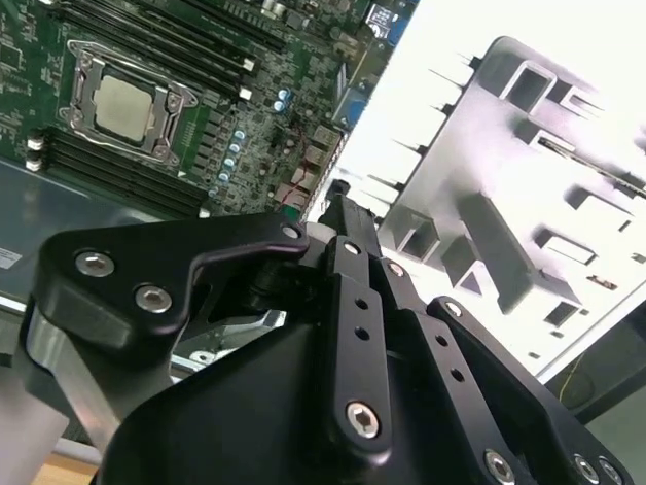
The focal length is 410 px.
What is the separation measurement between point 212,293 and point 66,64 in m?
0.313

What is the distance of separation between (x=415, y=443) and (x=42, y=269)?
7.3 centimetres

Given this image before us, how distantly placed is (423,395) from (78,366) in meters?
0.066

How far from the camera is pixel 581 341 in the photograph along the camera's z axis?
1.568ft

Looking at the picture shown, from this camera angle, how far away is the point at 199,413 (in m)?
0.061

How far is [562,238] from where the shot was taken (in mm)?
389

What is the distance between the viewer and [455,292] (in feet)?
1.456

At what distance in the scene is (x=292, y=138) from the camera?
33.8 cm

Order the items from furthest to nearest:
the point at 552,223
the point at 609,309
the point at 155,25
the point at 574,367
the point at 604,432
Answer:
1. the point at 604,432
2. the point at 574,367
3. the point at 609,309
4. the point at 552,223
5. the point at 155,25

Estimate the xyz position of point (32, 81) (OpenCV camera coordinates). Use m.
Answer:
(-0.233, -0.129, 0.320)

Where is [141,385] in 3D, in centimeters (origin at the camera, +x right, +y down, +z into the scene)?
(-3.1, 2.5, 7.0)

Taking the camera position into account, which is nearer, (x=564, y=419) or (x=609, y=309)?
(x=564, y=419)

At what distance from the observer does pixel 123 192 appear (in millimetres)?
368

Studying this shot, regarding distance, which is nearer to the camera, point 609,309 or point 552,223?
point 552,223

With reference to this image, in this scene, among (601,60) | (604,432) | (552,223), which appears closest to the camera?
(601,60)

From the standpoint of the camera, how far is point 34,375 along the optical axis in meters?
0.081

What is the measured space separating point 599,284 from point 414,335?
43.6 centimetres

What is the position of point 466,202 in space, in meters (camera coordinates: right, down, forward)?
(0.133, -0.037, 0.379)

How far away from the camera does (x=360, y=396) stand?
6.9cm

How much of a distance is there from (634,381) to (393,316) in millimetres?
2139

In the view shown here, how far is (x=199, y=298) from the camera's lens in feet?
0.318

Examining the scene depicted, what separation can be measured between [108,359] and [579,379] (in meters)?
2.086

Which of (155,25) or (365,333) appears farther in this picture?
(155,25)
